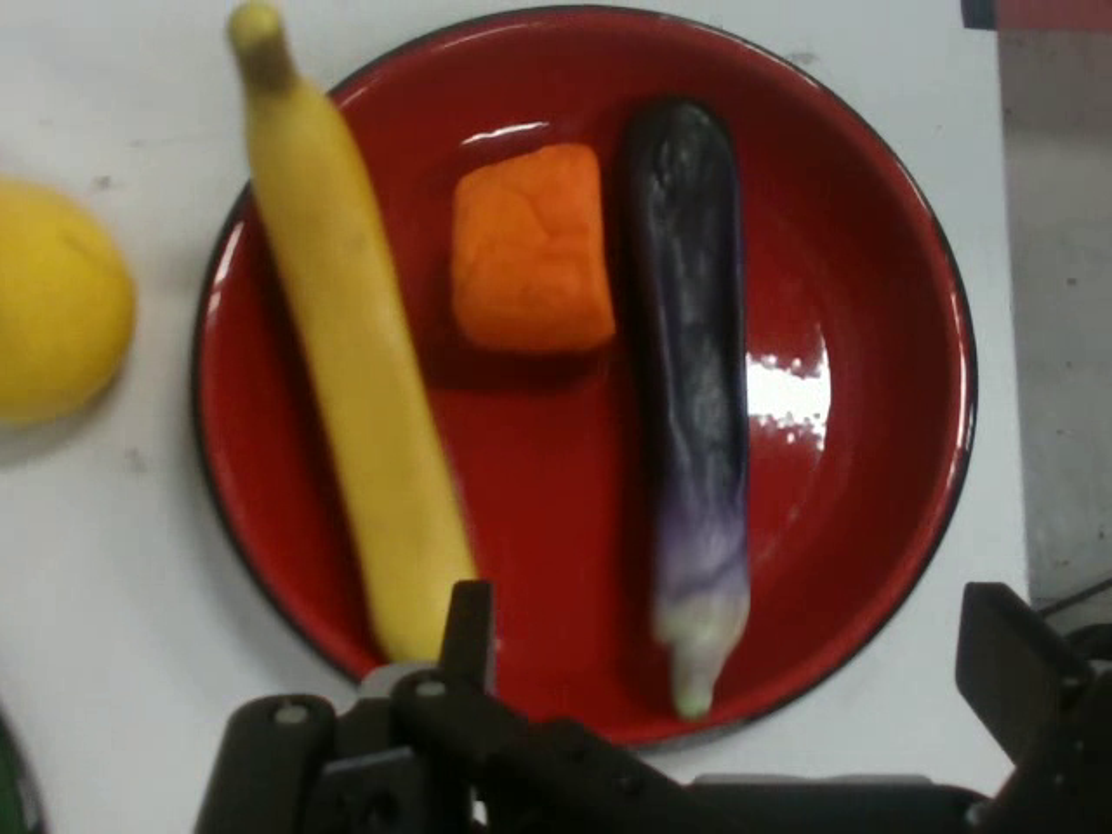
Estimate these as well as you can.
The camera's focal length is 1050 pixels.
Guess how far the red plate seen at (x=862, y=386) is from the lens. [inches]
Maybe 14.1 in.

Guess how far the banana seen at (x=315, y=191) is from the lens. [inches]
Maybe 12.4 in.

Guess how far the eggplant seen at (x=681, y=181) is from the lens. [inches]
Maybe 13.2 in.

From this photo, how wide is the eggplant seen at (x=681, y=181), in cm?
Around 3.1 cm, I'd say.

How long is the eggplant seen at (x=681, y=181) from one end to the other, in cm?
19.2 cm.

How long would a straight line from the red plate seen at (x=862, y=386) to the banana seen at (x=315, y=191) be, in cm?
It comes to 19.0 cm.

